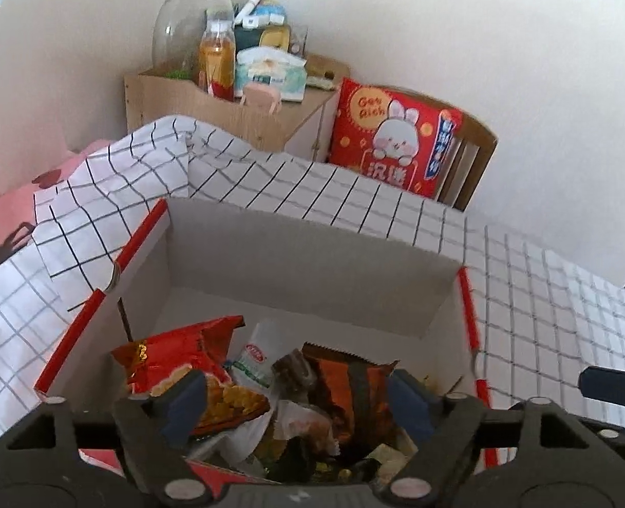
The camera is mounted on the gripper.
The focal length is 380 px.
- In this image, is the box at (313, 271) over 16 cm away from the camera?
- Yes.
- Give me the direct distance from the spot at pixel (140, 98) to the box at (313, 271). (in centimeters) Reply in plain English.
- Roughly 52.9 cm.
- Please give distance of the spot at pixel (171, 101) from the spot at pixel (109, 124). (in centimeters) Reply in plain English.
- About 14.1 cm.
